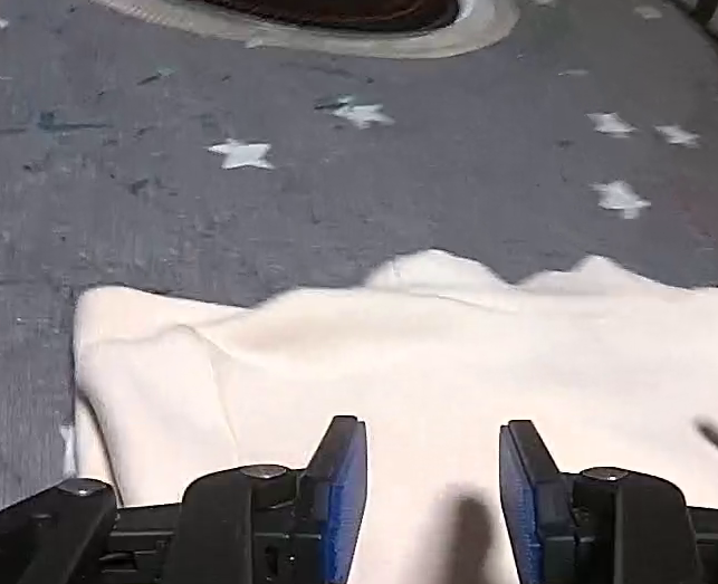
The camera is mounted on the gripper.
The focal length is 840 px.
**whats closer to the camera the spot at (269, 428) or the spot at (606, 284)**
The spot at (269, 428).

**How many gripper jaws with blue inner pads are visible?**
Two.

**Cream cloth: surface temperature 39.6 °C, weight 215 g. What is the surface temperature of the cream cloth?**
39.6 °C.

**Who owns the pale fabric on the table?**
The photo can't tell that.

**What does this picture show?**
A black gripper with blue-lined jaws is held over a pale cream cloth on a worn grey surface with white stars.

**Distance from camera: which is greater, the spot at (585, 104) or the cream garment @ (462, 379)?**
The spot at (585, 104).

